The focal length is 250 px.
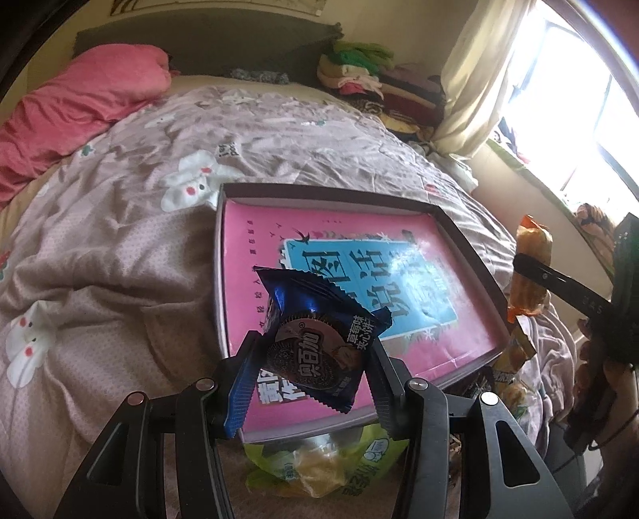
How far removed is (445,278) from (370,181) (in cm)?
22.6

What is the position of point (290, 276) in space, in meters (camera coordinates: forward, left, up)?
(0.106, 0.010, -0.001)

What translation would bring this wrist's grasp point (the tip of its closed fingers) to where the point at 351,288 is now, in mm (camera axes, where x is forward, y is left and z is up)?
(91, -33, 21)

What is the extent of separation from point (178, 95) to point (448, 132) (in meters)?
1.67

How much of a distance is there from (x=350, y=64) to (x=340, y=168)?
58.39 inches

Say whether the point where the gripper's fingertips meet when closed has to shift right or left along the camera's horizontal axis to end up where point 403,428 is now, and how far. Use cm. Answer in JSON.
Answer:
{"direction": "right", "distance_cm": 2.7}

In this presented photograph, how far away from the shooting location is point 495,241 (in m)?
0.37

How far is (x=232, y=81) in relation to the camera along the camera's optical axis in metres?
1.09

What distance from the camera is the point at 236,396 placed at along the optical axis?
71mm

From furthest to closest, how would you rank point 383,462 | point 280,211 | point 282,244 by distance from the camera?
point 280,211, point 282,244, point 383,462

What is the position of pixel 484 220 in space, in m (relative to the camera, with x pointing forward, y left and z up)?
(0.449, -0.382, 0.119)

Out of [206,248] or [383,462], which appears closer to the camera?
[383,462]

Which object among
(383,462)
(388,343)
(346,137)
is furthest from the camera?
(346,137)

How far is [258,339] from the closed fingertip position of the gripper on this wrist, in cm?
3.7

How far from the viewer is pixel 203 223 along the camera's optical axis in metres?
0.21

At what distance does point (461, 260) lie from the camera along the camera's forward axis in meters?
0.29

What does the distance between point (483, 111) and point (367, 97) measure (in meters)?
0.83

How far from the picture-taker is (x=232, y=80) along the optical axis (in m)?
1.10

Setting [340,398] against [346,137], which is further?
[346,137]

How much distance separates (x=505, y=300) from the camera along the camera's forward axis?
23.3 cm

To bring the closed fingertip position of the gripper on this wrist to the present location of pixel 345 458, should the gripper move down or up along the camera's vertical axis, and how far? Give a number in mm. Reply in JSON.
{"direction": "down", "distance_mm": 60}

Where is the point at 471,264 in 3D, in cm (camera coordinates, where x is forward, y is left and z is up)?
(28.2, -21.1, 1.2)

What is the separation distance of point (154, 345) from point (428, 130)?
6.575ft

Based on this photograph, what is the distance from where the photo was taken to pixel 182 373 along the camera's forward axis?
135 millimetres

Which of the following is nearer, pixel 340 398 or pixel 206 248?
pixel 340 398

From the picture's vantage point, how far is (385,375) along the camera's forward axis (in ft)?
0.26

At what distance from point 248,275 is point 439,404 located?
0.17m
